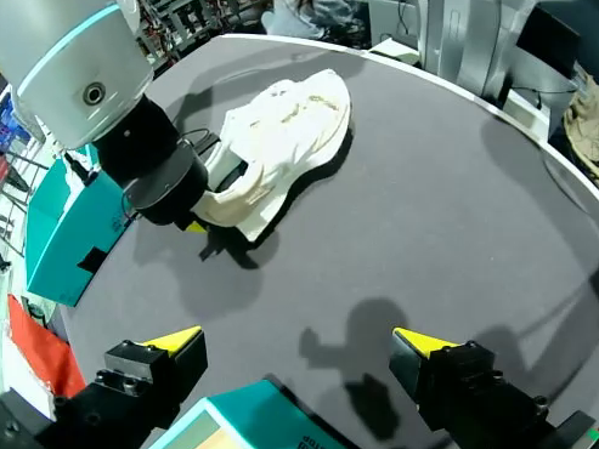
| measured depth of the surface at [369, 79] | 18.9 inches. |
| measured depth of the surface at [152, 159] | 7.2 inches. |
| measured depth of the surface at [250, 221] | 13.0 inches. |
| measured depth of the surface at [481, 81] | 22.9 inches. |
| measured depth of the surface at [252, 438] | 5.5 inches. |
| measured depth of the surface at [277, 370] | 10.9 inches. |
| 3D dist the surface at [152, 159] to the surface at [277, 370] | 10.5 inches. |
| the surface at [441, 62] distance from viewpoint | 23.5 inches. |
